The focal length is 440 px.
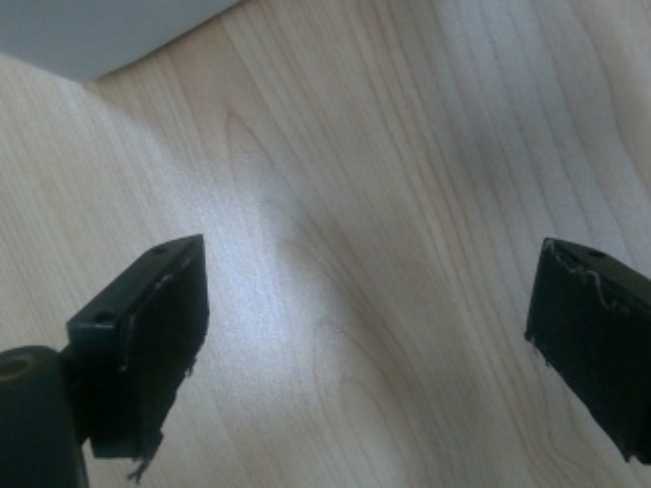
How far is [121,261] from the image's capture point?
155mm

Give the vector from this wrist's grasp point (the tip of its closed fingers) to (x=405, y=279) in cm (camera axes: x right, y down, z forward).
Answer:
(1.8, 0.5, 3.5)

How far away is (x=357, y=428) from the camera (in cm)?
15.3

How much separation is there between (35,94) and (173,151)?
0.175 feet

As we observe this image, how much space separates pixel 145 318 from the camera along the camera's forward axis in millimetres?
68

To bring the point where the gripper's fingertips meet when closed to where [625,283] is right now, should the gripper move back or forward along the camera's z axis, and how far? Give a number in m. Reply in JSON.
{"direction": "back", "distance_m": 0.039}

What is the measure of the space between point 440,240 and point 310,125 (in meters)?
0.06

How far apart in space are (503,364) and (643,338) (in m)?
0.08

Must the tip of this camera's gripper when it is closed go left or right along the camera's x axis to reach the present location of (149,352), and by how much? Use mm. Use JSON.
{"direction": "left", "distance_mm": 37}

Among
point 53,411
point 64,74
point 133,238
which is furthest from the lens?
point 133,238

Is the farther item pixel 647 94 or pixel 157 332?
pixel 647 94

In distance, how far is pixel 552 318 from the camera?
0.301 ft

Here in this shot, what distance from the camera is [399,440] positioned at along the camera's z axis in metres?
0.15

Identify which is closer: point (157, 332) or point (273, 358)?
point (157, 332)

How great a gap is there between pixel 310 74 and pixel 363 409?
0.12 m

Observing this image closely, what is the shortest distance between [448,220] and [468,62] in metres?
0.05

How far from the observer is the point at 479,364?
0.15m

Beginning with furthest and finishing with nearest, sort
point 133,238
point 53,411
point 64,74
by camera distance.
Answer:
point 133,238, point 64,74, point 53,411

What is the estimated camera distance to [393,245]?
147 mm

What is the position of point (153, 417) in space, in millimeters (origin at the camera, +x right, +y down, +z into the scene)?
(-28, 28, 72)

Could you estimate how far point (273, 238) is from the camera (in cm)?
15.0

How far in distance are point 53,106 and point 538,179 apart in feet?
0.54

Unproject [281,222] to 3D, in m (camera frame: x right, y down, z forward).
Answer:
(-0.015, -0.007, 0.149)

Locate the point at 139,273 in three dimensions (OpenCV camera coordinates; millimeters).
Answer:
(-33, 5, 78)

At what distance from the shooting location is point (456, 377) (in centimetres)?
14.9

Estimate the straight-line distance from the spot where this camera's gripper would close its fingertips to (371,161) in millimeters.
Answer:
47
